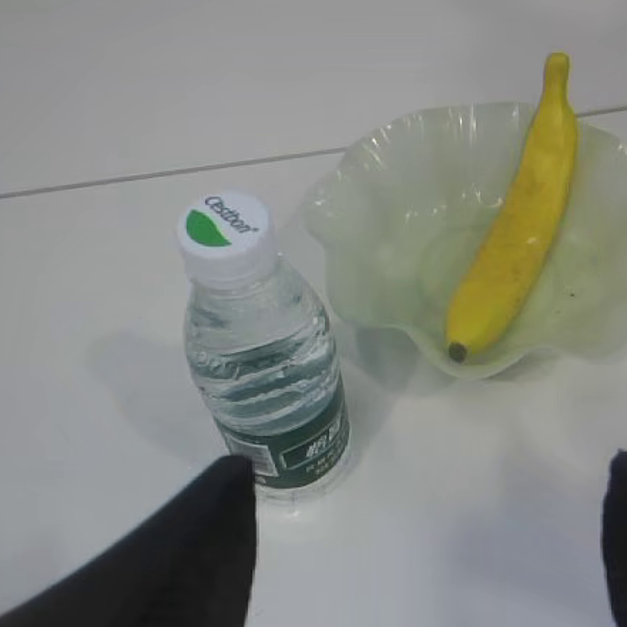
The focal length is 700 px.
What's the camera's distance to the pale green ruffled plate located at column 622, row 257 (inches)?
Approx. 16.8 in.
Would the gripper have to move left or right to meet the pale green ruffled plate located at column 622, row 257?
Right.
